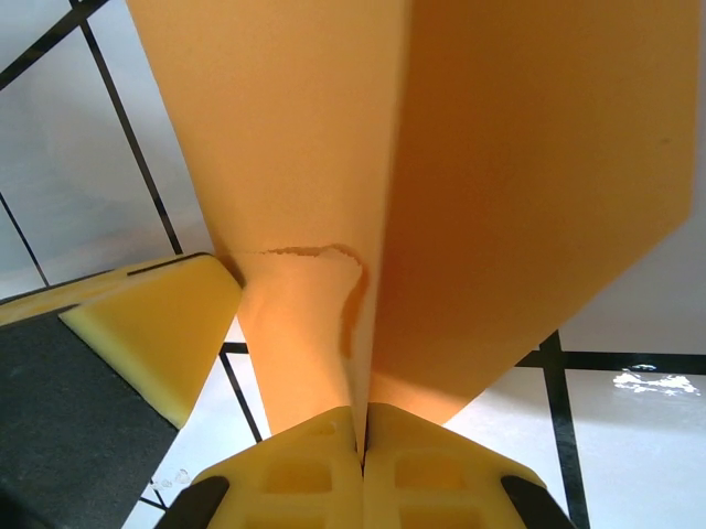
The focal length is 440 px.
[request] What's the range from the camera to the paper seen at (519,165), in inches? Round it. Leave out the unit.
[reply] 3
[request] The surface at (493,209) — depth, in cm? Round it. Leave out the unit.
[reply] 8
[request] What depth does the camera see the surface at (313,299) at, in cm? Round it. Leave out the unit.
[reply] 11
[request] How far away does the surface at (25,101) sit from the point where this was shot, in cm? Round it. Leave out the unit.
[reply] 14
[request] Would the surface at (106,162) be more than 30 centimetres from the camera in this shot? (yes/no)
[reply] no
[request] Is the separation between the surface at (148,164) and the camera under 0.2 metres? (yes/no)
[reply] yes
